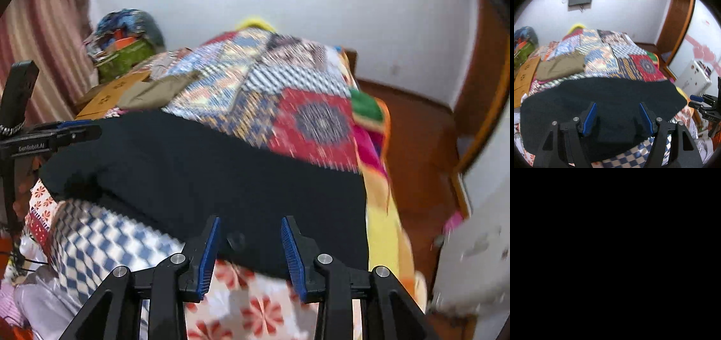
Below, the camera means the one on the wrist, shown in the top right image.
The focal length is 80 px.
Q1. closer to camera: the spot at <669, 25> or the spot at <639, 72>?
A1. The spot at <639, 72>.

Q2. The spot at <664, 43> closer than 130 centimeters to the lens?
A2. No.

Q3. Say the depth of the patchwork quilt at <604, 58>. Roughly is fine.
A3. ~36 centimeters.

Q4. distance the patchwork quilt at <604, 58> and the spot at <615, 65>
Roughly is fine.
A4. ~7 centimeters.

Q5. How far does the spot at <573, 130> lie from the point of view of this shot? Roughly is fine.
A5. ~6 centimeters.

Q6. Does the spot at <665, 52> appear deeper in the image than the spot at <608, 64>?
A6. Yes.

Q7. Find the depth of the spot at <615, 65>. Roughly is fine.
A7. ~36 centimeters.

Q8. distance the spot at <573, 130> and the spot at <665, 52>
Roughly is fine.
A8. ~235 centimeters.

